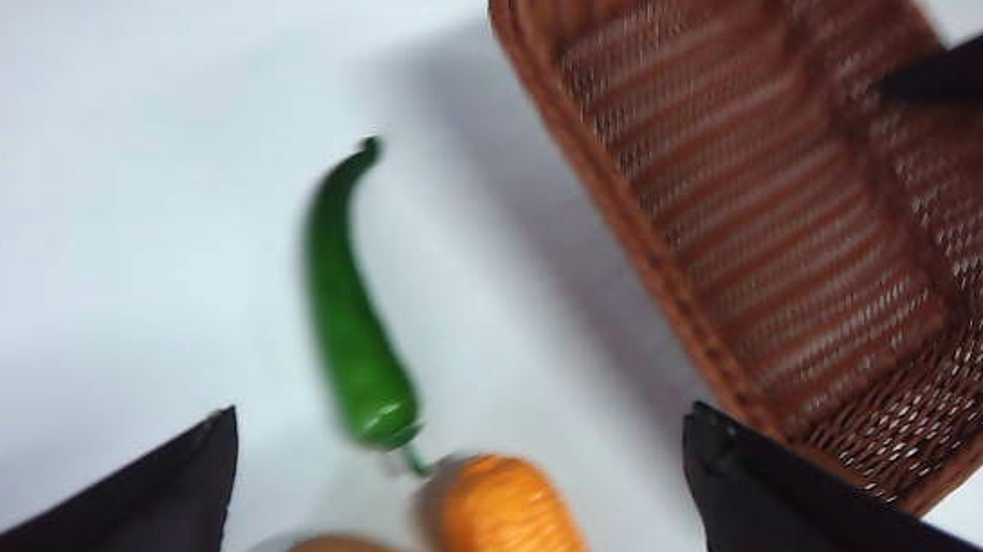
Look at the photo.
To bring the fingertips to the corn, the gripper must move 1.6 cm to the right, 11.9 cm down and 12.6 cm forward.
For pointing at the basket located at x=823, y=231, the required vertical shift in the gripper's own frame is down.
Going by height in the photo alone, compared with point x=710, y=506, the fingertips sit higher.
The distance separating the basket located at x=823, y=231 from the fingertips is 32.5 cm.
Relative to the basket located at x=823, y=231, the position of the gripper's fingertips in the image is lower.
